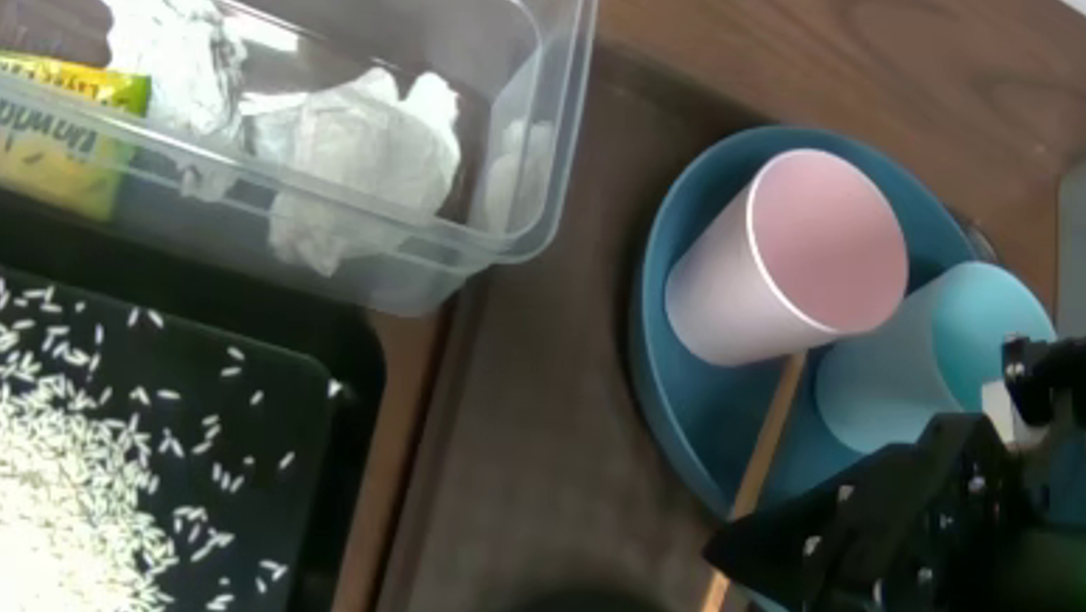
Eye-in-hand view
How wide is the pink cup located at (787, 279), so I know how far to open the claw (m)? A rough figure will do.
~0.07 m

